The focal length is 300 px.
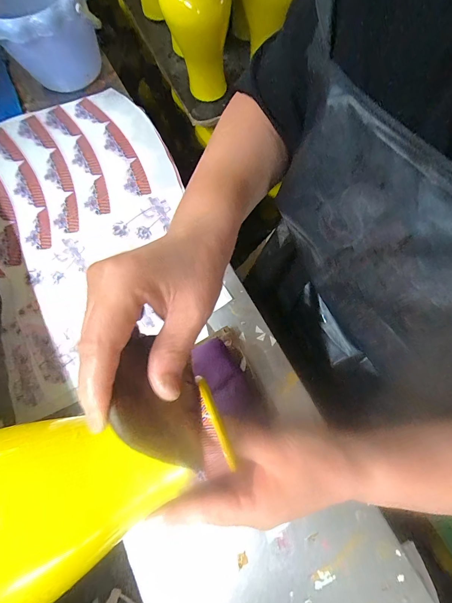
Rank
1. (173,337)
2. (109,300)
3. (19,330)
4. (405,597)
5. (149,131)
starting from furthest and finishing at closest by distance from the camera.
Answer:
1. (149,131)
2. (19,330)
3. (405,597)
4. (173,337)
5. (109,300)

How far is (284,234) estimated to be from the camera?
1.444 feet

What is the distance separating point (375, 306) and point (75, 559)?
267mm

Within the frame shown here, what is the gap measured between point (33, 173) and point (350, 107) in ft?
1.470

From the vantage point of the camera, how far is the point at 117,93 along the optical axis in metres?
0.497

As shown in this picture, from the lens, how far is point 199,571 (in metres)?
0.311

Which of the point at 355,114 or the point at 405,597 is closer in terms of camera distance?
the point at 355,114

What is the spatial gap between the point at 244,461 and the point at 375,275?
0.173m

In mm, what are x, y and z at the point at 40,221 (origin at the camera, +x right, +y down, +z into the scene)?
(-247, -110, 441)

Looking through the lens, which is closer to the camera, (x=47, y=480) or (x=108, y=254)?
(x=47, y=480)

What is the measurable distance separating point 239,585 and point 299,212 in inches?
14.66

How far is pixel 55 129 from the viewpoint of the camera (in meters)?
0.480

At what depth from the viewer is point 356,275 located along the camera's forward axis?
24.8cm

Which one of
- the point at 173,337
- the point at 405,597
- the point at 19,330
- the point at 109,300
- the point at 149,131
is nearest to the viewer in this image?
the point at 109,300

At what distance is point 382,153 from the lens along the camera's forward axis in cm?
19.4

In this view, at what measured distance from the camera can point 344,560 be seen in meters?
0.301

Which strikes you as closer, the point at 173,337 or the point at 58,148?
the point at 173,337

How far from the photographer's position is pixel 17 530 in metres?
0.182

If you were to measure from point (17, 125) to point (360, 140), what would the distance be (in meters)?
0.496

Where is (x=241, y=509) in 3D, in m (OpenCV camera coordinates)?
(0.013, 0.141, 0.207)

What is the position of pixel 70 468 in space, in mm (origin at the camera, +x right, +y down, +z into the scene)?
(-92, 101, 197)

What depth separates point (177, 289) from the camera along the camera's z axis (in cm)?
18.8

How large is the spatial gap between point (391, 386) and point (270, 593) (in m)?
0.240
